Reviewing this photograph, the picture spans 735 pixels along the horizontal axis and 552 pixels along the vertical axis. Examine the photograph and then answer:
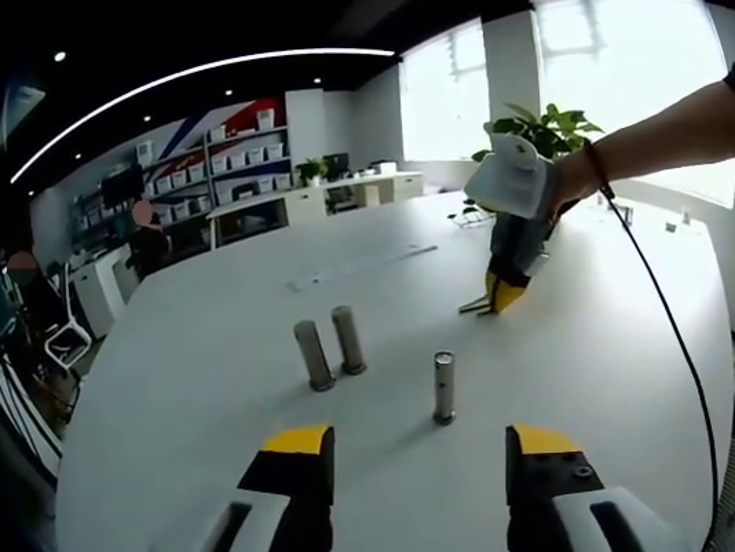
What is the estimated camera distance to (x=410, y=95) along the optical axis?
3.948m

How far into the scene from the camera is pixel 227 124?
14.955 ft

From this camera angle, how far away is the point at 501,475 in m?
0.142

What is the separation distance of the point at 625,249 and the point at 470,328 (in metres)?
0.520

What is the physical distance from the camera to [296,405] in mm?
236

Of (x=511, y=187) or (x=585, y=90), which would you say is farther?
(x=585, y=90)

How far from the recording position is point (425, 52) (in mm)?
3341

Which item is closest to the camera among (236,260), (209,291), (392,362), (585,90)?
(392,362)

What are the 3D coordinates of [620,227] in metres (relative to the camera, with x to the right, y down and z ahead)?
(0.768, -0.173, 0.644)

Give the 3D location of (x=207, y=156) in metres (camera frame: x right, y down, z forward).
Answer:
(-2.929, -2.155, 4.341)

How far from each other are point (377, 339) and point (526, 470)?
254mm

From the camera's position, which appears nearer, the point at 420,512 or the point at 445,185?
the point at 420,512

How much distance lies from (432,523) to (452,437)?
0.233 ft

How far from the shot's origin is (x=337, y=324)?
25.1 centimetres

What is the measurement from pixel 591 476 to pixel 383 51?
16.551 feet

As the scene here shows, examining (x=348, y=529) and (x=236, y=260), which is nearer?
(x=348, y=529)

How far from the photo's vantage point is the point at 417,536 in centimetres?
11.6

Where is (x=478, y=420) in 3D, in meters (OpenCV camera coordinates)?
(0.082, 0.110, 0.191)

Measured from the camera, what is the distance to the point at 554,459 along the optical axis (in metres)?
0.067

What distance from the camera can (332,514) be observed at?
0.453 ft

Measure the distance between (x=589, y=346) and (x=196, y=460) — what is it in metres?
0.397

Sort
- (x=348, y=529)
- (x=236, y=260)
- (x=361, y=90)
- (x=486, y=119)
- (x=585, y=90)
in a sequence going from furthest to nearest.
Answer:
(x=361, y=90), (x=486, y=119), (x=585, y=90), (x=236, y=260), (x=348, y=529)

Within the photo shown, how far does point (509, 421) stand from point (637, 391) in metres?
0.135
